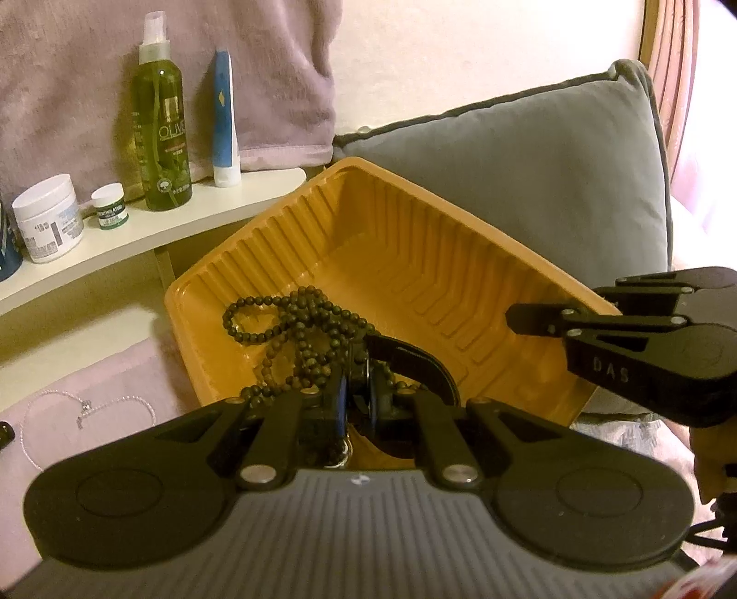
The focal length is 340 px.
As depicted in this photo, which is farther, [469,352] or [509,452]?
[469,352]

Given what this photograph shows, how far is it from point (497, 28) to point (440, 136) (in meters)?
0.42

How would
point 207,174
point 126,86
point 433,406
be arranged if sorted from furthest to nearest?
point 207,174 > point 126,86 > point 433,406

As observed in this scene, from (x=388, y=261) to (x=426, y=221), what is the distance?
5.9 cm

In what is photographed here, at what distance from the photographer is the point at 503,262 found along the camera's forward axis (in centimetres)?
19.3

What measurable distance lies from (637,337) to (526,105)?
0.842 ft

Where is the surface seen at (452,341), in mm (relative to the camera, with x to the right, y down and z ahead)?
(63, 33, 229)

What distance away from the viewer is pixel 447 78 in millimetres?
486

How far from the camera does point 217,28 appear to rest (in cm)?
22.5

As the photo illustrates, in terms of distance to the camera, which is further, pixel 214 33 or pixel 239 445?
pixel 214 33

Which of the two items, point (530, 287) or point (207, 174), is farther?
point (207, 174)

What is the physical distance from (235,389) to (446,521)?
199 mm

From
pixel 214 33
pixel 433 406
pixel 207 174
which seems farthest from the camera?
pixel 207 174

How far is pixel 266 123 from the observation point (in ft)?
1.05

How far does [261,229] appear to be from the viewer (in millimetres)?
273

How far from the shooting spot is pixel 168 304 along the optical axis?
243 millimetres

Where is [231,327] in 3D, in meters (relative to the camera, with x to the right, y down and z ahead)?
(-0.109, 0.030, 0.281)

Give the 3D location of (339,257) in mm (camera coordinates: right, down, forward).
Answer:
(-18, -31, 308)

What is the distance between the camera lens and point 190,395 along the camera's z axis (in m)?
0.23

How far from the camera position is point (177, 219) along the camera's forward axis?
255 millimetres

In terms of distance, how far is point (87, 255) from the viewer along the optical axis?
0.21 meters

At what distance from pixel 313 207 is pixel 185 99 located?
6.43 inches

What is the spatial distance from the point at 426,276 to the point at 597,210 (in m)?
0.16
